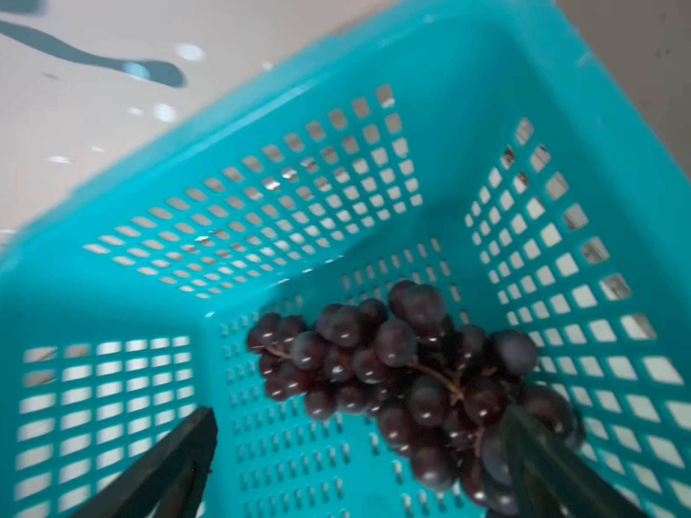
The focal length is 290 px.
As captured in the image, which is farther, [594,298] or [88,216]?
[88,216]

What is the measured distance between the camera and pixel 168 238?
15.7cm

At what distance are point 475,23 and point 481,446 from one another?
0.137 m

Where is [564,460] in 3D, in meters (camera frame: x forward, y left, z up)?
(0.068, -0.053, -0.046)

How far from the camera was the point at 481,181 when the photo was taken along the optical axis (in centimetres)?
13.3

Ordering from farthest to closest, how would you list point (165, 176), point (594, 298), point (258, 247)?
point (258, 247) > point (165, 176) > point (594, 298)

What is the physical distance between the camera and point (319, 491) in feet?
0.560

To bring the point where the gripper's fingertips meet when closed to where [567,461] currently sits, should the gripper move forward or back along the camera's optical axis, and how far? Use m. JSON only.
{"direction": "back", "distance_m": 0.027}

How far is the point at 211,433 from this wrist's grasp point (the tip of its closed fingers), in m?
0.049

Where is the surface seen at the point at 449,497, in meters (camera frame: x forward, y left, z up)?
(0.150, -0.054, -0.116)

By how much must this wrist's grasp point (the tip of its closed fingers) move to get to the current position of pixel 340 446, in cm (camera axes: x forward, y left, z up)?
(7.7, 0.8, -5.3)

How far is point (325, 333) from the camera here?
0.483ft

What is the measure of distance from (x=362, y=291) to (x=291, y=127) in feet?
0.340

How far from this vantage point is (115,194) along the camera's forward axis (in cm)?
13.0

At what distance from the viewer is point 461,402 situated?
0.119 m

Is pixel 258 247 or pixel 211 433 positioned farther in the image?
pixel 258 247

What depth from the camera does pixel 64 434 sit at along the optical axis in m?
0.146

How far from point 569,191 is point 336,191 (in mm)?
100

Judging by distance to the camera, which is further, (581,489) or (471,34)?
(471,34)

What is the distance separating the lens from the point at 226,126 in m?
0.116

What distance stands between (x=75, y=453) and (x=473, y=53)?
0.236m

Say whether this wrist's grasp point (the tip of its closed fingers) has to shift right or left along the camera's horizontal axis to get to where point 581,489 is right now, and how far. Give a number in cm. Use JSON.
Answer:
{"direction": "right", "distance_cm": 4.6}

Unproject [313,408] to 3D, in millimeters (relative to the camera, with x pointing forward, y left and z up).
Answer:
(149, 16, -70)

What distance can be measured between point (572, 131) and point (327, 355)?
0.125m

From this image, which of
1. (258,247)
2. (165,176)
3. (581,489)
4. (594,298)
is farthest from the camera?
(258,247)

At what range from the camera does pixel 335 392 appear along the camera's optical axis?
14.7 cm

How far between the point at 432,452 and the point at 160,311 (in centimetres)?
17.9
